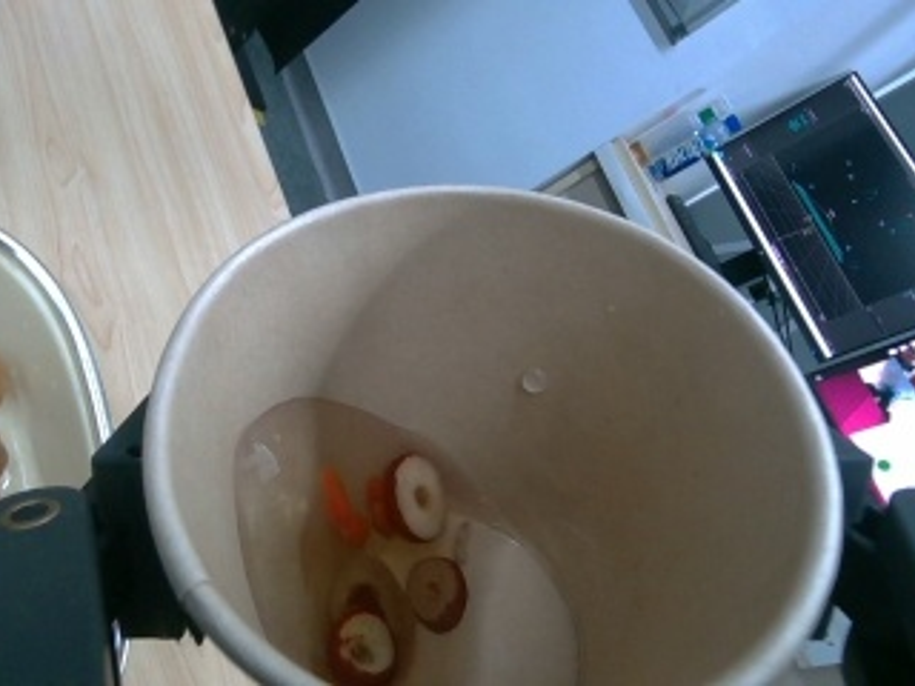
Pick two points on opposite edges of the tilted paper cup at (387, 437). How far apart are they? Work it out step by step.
True size ≈ 7.7 cm
Edges: (147, 437), (827, 437)
Apparent size = 827 - 147 = 680 px
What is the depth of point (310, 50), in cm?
180.2
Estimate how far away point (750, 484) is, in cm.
7.8
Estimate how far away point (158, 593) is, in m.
0.073
